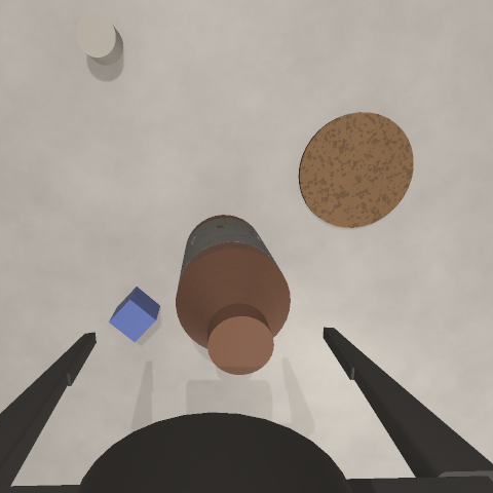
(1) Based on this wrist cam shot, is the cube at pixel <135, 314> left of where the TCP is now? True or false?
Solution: true
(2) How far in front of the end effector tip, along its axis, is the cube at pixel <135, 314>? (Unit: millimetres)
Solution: In the pointing direction, the distance still to close between the jaws and the cube at pixel <135, 314> is 120 millimetres.
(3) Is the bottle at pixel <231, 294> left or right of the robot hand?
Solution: To line up with the bottle at pixel <231, 294>, the gripper must shift right.
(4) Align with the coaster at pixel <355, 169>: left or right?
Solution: From the hand's current position, the coaster at pixel <355, 169> is to the right.
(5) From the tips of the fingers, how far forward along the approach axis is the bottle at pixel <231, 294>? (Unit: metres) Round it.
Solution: For the fingertips to be even with the bottle at pixel <231, 294>, the arm must advance 0.02 metres.
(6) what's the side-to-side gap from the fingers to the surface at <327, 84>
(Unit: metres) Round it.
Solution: To line the gripper up with the surface at <327, 84>, it needs to move 0.09 metres to the right.
